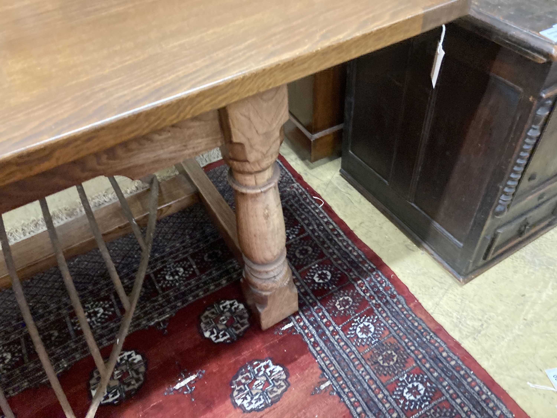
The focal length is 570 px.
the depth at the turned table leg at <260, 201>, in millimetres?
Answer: About 1448 mm.
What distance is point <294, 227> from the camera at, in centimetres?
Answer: 212.5 cm or so.
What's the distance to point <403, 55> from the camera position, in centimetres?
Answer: Roughly 172.9 cm.
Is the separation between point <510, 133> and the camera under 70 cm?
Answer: no
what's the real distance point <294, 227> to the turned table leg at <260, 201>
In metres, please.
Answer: Somewhere around 0.690 m.
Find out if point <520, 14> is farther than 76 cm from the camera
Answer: yes
